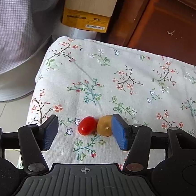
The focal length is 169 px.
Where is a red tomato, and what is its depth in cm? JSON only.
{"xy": [87, 125], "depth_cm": 20.0}
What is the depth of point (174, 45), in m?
0.306
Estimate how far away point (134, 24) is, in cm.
29.3
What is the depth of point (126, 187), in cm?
4.9
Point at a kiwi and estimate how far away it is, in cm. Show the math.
Location: (104, 125)
Edges: (104, 136), (104, 115)
Span in pixels = 136 - 115 = 21 px
Real span ≈ 2.6 cm
Distance from the camera = focal length * real span / span in pixels = 169 * 2.6 / 21 = 20.9 cm
